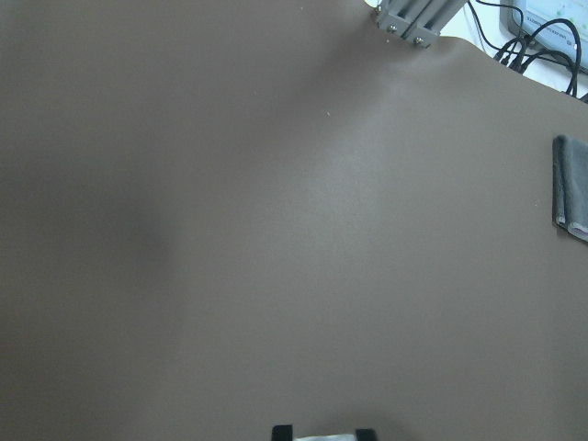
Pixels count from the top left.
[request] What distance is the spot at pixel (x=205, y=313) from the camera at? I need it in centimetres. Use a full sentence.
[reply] The spot at pixel (x=205, y=313) sits 31.9cm from the camera.
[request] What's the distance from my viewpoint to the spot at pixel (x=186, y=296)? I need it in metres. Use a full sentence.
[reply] The spot at pixel (x=186, y=296) sits 0.319m from the camera.
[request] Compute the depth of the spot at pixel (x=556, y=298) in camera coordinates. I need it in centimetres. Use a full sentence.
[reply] The spot at pixel (x=556, y=298) is at a depth of 43.4cm.
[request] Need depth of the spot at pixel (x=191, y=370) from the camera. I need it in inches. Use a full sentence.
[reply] Along the camera's viewing axis, the spot at pixel (x=191, y=370) is 12.0in out.
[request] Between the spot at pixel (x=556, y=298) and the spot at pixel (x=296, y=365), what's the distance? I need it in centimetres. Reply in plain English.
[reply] Straight-line distance, the spot at pixel (x=556, y=298) to the spot at pixel (x=296, y=365): 28.7cm.
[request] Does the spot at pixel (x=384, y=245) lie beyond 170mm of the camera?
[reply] Yes.
